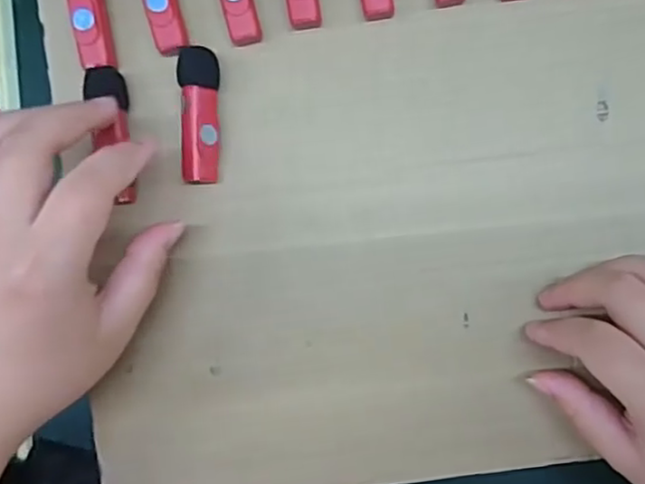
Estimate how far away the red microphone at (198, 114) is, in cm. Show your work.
Opposite edges: (198, 45), (198, 184)
True size across the view ~ 6.8 cm
Size in the image = 184 - 45 = 139 px
Focal length ~ 620 px
Distance = focal length * true size / size in the image = 620 * 6.8 / 139 = 30.3 cm
